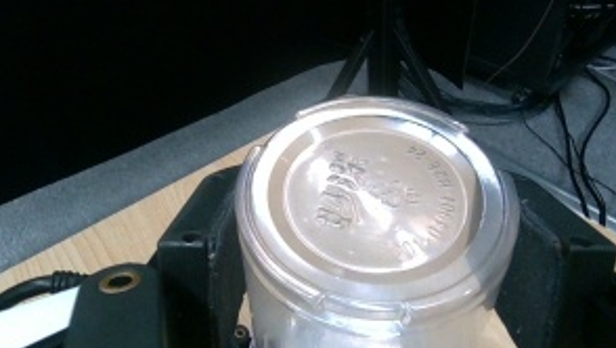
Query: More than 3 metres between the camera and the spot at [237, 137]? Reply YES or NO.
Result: NO
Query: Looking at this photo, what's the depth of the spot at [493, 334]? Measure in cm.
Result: 33 centimetres
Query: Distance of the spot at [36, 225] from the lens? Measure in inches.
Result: 54 inches
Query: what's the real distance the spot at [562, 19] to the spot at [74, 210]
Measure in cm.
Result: 156 centimetres
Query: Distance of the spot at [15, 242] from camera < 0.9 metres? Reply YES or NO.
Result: NO
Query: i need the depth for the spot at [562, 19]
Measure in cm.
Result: 131 centimetres
